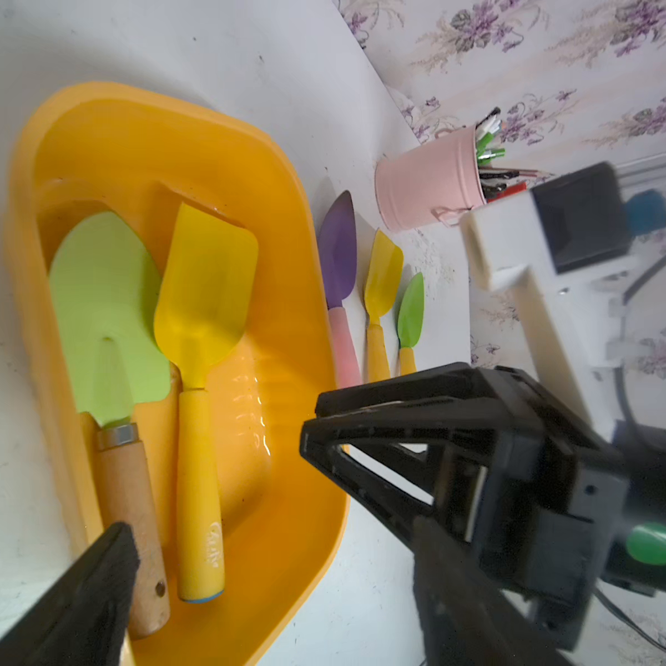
The forward distance from the fingertips along the approach axis to the purple shovel at x=338, y=257 is 0.306 m.
In the camera picture, the vertical way to aim at the pink pen cup at x=427, y=183 is up.
The side of the gripper that the pink pen cup at x=427, y=183 is on is the right.
Depth-wise, along the approach, the pink pen cup at x=427, y=183 lies in front of the fingers by 0.395 m.
To be in line with the purple shovel at x=338, y=257, the fingertips should slide 0.057 m to the right.
